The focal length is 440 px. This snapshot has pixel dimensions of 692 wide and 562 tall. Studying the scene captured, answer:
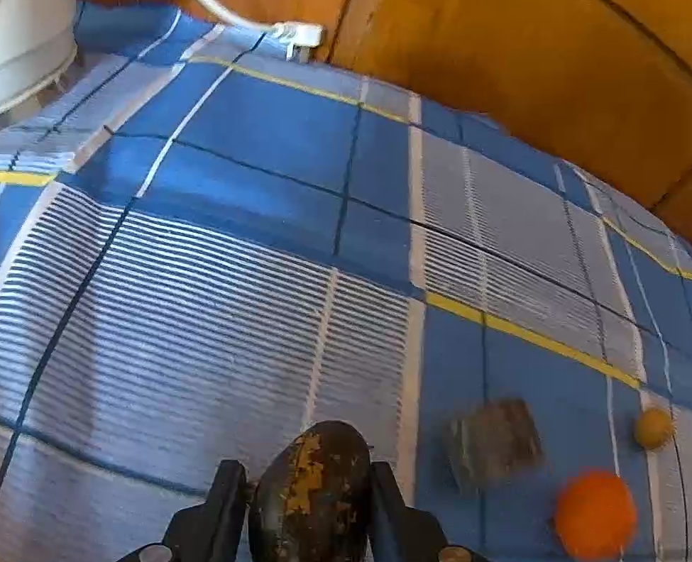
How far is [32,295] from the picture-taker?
13.0cm

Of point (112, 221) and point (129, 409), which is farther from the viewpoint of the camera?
point (112, 221)

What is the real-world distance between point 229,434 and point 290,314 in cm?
5.4

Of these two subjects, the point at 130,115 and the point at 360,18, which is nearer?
the point at 130,115

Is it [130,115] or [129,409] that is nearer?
[129,409]

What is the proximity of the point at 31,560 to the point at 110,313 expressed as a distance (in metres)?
0.091

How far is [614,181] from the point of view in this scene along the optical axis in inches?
15.66

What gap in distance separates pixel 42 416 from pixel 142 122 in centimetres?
16.6

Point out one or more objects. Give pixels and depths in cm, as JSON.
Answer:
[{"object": "orange", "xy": [595, 515], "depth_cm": 13.2}, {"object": "blue plaid cloth", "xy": [179, 318], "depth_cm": 15.1}, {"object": "small yellow fruit", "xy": [652, 428], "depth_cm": 19.0}, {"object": "brown block", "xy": [495, 443], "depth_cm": 13.5}]

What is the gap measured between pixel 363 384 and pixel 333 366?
0.044 ft

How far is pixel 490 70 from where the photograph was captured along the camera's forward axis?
0.338 m

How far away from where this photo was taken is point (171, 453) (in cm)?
12.2

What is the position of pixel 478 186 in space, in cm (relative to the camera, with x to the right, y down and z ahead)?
(8.8, -6.5, 27.7)

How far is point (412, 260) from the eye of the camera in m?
0.212

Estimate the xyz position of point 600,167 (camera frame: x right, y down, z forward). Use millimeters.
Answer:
(265, -128, 390)

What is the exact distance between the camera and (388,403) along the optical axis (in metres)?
0.162

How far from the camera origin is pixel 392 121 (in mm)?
290

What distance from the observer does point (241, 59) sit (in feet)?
0.942
